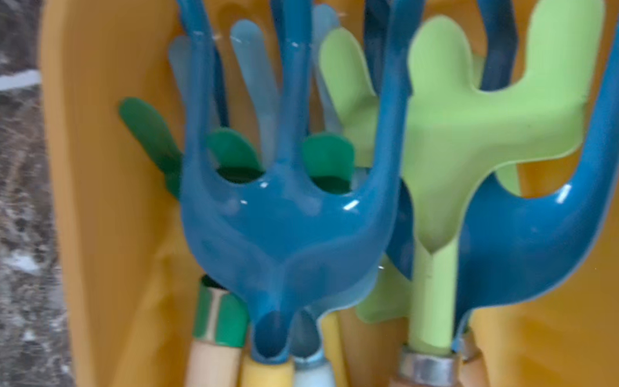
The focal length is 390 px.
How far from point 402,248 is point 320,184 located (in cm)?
3.5

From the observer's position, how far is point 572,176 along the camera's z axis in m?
0.115

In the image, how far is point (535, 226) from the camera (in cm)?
11.7

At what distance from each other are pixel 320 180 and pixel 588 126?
0.249ft

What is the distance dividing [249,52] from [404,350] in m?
0.106

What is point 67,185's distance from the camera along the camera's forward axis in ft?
0.319

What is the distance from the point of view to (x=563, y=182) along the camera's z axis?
12.6cm

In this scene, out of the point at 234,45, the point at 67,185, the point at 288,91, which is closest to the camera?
the point at 67,185

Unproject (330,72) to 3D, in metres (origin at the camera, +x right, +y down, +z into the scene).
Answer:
(0.006, -0.035, 0.129)

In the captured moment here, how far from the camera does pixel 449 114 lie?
0.121 meters

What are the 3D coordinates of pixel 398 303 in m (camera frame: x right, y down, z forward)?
(0.032, 0.038, 0.140)

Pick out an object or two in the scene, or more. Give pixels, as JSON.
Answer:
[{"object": "storage box", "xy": [590, 383]}]

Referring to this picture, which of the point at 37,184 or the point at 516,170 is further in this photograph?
the point at 37,184

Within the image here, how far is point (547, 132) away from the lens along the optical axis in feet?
0.378

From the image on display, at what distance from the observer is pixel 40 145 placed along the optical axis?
162 mm

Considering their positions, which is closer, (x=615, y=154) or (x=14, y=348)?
(x=615, y=154)

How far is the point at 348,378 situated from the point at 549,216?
0.088 metres

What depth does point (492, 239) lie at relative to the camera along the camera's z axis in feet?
0.400
